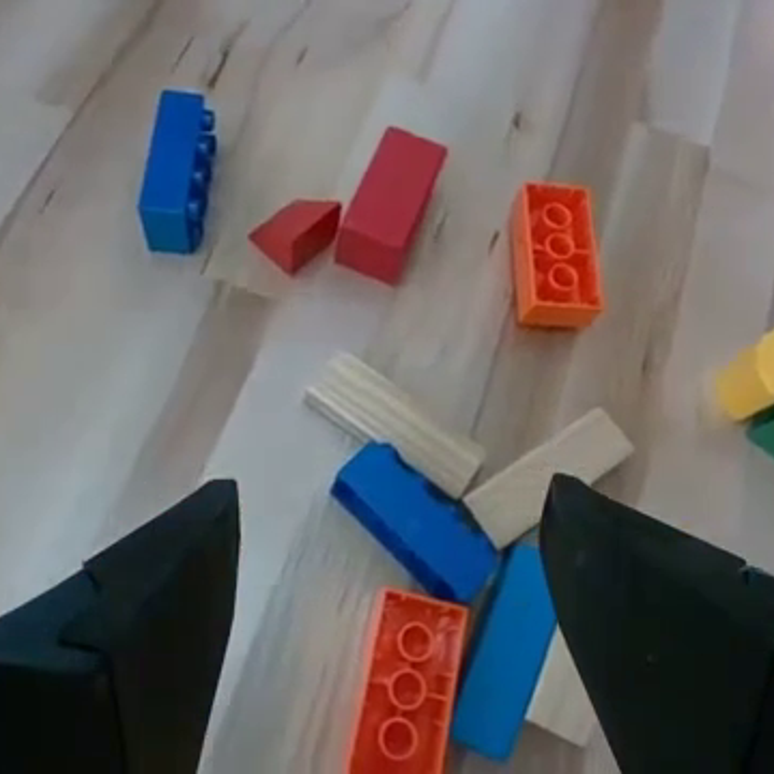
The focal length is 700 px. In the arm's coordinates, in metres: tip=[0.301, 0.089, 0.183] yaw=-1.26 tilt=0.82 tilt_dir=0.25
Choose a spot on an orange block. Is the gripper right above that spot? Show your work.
Orange block: at (418, 622)
Going straight down, the gripper lands at: (324, 650)
Offset right in the image ≈ 0.034 m
Offset up in the image ≈ 0.008 m
Image right, in the arm's axes = (cos(yaw), sin(yaw)) = (cos(-1.26), sin(-1.26)) = (0.306, -0.952)
Image up, in the arm's axes = (-sin(yaw), cos(yaw)) = (0.952, 0.306)
Move = offset right × image right + offset up × image up = 0.034 × (0.306, -0.952) + 0.008 × (0.952, 0.306) = (0.018, -0.030) m
New position = tip + move = (0.301, 0.089) + (0.018, -0.030) = (0.319, 0.059) m
Length of the move = √(0.018² + (-0.030)²) = 0.035 m
Lined up (within 0.02 m)? 0.035 ≥ 0.02, so no
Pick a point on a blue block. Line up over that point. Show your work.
Blue block: at (428, 529)
Going straight down, the gripper lands at: (324, 650)
Offset right in the image ≈ 0.036 m
Offset up in the image ≈ 0.038 m
Image right, in the arm's axes = (cos(yaw), sin(yaw)) = (cos(-1.26), sin(-1.26)) = (0.306, -0.952)
Image up, in the arm's axes = (-sin(yaw), cos(yaw)) = (0.952, 0.306)
Move = offset right × image right + offset up × image up = 0.036 × (0.306, -0.952) + 0.038 × (0.952, 0.306) = (0.047, -0.023) m
New position = tip + move = (0.301, 0.089) + (0.047, -0.023) = (0.348, 0.066) m
Length of the move = √(0.047² + (-0.023)²) = 0.052 m
Lined up already (within 0.02 m)? 0.052 ≥ 0.02, so no
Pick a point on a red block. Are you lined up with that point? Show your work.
Red block: at (390, 201)
Going straight down, the gripper lands at: (324, 650)
Offset right in the image ≈ 0.027 m
Offset up in the image ≈ 0.179 m
Image right, in the arm's axes = (cos(yaw), sin(yaw)) = (cos(-1.26), sin(-1.26)) = (0.306, -0.952)
Image up, in the arm's axes = (-sin(yaw), cos(yaw)) = (0.952, 0.306)
Move = offset right × image right + offset up × image up = 0.027 × (0.306, -0.952) + 0.179 × (0.952, 0.306) = (0.179, 0.029) m
New position = tip + move = (0.301, 0.089) + (0.179, 0.029) = (0.480, 0.118) m
Length of the move = √(0.179² + 0.029²) = 0.181 m
Lined up (within 0.02 m)? 0.181 ≥ 0.02, so no
